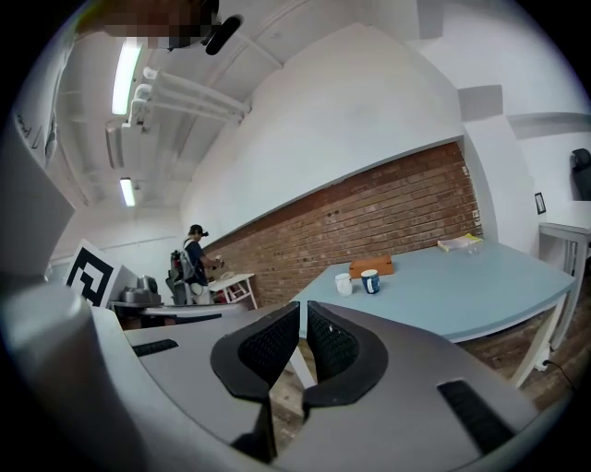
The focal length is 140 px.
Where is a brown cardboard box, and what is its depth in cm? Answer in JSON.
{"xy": [382, 265], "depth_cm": 66.3}
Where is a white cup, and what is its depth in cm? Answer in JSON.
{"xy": [343, 279], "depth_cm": 59.4}
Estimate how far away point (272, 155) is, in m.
1.246
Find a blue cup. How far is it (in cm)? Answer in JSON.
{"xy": [370, 279], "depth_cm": 52.1}
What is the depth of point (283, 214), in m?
1.450
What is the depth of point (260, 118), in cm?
127.5
